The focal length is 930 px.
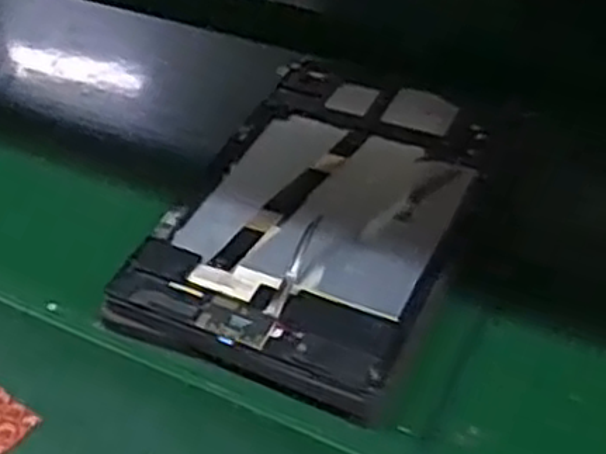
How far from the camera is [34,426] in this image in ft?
1.42

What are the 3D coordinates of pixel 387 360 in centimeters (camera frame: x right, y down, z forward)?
(3.9, 6.2, 44.3)

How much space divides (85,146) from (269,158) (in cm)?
41.5

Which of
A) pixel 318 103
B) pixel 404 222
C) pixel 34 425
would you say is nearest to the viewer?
pixel 34 425

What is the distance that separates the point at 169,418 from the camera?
0.44m

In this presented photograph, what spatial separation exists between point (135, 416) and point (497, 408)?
171 mm

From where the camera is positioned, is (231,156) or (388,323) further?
(231,156)

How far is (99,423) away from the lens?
0.43 metres

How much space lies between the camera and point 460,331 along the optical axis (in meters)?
0.49

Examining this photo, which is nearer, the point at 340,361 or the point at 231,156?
the point at 340,361

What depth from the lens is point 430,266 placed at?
1.574ft

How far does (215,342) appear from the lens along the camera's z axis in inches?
17.81

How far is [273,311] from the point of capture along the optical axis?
460 mm

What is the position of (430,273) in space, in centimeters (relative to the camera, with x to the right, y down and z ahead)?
(6.4, 2.3, 47.9)

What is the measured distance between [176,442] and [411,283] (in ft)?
0.46

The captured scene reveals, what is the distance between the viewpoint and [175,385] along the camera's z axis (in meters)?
0.45

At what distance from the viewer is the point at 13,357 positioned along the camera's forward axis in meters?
0.46

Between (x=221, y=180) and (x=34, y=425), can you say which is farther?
(x=221, y=180)

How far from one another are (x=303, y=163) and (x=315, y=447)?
0.586 feet

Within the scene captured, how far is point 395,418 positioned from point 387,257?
0.09m

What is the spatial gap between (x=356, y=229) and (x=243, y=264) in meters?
0.08

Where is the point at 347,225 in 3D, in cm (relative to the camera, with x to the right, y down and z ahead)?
(2.5, -0.1, 52.8)

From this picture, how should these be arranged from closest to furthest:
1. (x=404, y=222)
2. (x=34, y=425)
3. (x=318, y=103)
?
(x=34, y=425) → (x=404, y=222) → (x=318, y=103)
